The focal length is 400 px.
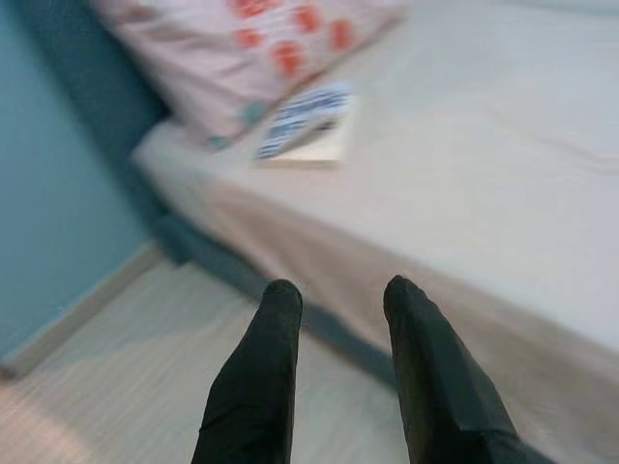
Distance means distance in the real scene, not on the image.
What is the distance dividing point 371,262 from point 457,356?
0.481m

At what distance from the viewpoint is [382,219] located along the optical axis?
556 millimetres

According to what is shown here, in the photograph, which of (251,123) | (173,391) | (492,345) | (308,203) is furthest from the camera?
(173,391)

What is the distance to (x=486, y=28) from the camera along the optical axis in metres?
0.877

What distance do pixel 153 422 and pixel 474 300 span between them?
71.7 cm

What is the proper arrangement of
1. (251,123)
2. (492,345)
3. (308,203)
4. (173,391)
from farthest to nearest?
(173,391), (251,123), (308,203), (492,345)

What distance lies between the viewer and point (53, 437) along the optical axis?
0.826 metres

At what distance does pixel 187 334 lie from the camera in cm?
94.7

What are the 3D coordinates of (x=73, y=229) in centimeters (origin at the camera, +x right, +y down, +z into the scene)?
(-54.8, -0.1, 89.6)

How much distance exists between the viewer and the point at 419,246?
0.516 m

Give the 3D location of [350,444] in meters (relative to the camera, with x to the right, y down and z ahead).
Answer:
(0.070, 0.415, 0.762)

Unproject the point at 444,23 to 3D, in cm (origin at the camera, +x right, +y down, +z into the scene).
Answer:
(30.4, -48.2, 92.0)

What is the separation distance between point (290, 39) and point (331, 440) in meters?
0.772

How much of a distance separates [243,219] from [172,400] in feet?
1.517

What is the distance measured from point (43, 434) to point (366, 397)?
27.00 inches

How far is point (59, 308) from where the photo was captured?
944 millimetres

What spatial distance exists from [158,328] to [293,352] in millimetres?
985

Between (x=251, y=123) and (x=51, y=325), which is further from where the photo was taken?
(x=51, y=325)

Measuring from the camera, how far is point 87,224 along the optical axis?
3.010 ft

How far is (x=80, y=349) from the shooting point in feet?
3.104

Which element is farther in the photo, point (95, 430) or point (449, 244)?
point (95, 430)

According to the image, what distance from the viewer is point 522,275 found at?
1.515 ft

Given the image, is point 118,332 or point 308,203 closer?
point 308,203
